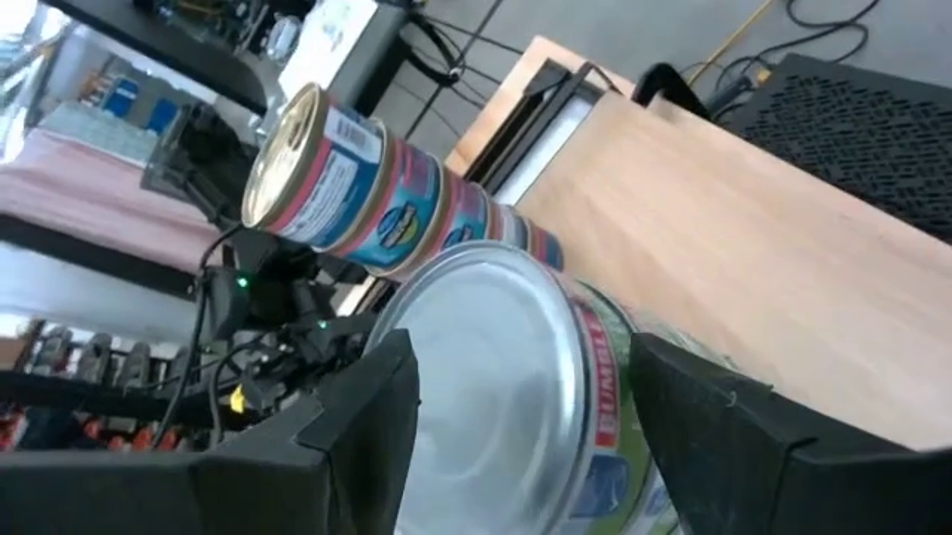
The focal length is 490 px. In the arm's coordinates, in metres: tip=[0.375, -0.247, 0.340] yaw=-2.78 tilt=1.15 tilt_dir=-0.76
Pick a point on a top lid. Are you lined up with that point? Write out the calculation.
Top lid: at (484, 364)
Where the gripper would land if it went straight down: (536, 356)
Offset right in the picture ≈ -0.017 m
Offset up in the picture ≈ 0.003 m
Picture right, in the arm's axes = (cos(yaw), sin(yaw)) = (cos(-2.78), sin(-2.78)) = (-0.935, -0.354)
Picture up, in the arm's axes = (-sin(yaw), cos(yaw)) = (0.354, -0.935)
Move = offset right × picture right + offset up × picture up = -0.017 × (-0.935, -0.354) + 0.003 × (0.354, -0.935) = (0.017, 0.003) m
Goal = tip + move = (0.375, -0.247) + (0.017, 0.003) = (0.392, -0.244) m
Distance to move = √(0.017² + 0.003²) = 0.017 m
Lined up (within 0.02 m)? 0.017 < 0.02, so yes
